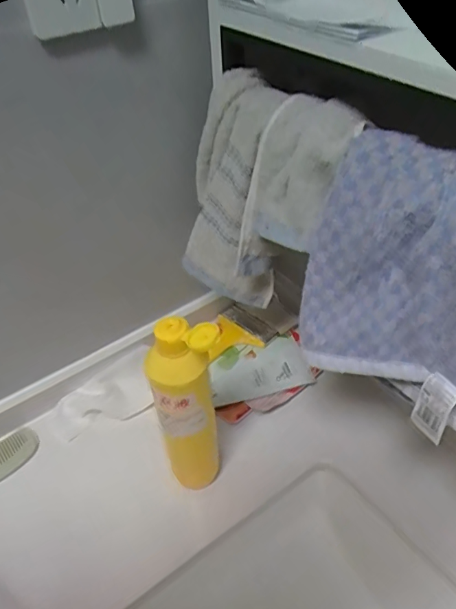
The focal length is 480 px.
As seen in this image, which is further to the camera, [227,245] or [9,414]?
[9,414]

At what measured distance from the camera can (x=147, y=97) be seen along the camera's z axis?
0.443 m

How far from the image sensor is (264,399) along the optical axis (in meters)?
0.591

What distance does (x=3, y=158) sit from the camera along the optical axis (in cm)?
30.5

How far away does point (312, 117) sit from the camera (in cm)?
36.9

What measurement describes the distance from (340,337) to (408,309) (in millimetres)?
58

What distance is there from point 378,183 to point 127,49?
235 millimetres

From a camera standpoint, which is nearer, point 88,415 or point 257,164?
point 257,164

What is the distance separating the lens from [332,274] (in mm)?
370

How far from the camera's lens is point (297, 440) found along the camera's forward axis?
0.556m

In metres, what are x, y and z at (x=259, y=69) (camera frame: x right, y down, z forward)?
(0.030, -0.218, 0.443)

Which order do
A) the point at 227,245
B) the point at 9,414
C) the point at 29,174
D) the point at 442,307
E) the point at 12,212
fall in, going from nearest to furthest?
1. the point at 442,307
2. the point at 29,174
3. the point at 12,212
4. the point at 227,245
5. the point at 9,414

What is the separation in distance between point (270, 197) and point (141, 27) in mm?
182

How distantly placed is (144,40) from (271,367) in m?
0.399

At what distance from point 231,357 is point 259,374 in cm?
4.8

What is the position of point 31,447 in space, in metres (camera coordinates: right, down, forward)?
(-0.234, 0.170, 0.566)

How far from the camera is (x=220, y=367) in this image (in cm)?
63.2

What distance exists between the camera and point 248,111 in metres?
0.426

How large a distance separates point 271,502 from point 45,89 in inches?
17.54

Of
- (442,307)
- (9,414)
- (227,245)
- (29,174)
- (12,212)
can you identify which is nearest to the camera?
(442,307)

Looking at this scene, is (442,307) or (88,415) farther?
(88,415)

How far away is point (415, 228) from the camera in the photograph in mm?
322

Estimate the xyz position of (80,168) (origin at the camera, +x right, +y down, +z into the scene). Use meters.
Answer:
(-0.129, -0.119, 0.416)
